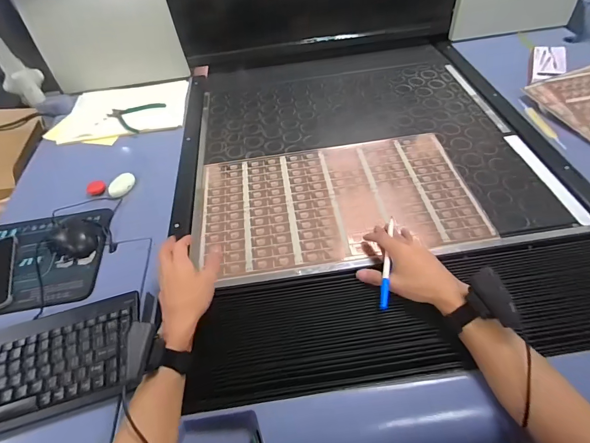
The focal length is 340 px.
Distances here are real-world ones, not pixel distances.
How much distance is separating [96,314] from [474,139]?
0.787 metres

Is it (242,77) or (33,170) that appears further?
(242,77)

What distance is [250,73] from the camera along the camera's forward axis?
1.035m

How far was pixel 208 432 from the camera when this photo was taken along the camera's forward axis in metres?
0.444

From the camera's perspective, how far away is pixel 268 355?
1.697ft

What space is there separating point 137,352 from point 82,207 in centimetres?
44.9

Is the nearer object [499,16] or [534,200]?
[534,200]

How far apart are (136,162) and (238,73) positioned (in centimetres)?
43.8

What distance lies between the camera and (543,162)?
68.0cm

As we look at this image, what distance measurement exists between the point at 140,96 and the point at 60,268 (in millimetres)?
558

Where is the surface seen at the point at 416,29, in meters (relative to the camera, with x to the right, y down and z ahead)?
(0.392, -0.620, 1.111)

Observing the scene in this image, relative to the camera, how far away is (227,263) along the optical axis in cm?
58.9

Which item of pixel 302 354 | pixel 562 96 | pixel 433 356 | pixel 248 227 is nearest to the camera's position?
pixel 433 356

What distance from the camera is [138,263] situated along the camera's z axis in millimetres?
605

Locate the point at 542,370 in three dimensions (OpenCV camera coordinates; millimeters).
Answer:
(271, 163, 377)

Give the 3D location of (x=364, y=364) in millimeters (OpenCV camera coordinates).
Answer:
(102, 209, 502)

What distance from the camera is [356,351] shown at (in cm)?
51.1

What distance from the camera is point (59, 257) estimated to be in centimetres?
62.5

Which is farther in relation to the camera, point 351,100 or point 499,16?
point 499,16

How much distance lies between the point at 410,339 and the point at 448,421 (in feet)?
0.349

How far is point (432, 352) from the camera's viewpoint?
472 millimetres

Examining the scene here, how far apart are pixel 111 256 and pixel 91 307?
0.110 metres

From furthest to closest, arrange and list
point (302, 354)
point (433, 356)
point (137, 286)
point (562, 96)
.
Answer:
1. point (562, 96)
2. point (137, 286)
3. point (302, 354)
4. point (433, 356)
